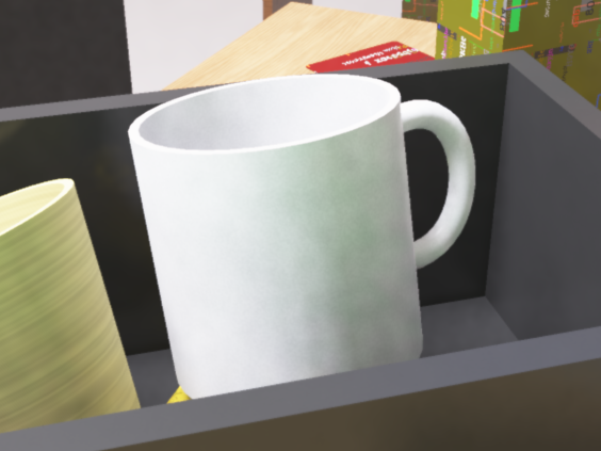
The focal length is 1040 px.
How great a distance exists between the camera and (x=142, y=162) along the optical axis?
12.88 inches

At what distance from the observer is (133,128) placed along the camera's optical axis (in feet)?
1.128

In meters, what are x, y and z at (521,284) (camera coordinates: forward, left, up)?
(0.450, -0.096, -0.025)

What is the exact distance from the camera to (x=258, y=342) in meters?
0.326

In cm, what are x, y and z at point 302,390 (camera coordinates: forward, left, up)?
(25.1, 0.0, -4.0)

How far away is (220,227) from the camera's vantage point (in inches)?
12.36

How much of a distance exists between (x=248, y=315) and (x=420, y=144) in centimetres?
14.8

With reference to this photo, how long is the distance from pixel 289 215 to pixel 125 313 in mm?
155

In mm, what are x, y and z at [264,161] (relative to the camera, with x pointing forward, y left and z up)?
(304, 10, 19)

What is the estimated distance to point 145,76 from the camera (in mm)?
2615

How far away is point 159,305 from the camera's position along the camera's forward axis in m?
0.445

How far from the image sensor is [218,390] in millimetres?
340

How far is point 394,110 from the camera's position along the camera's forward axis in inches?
12.91

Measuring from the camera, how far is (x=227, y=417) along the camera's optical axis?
0.795 ft
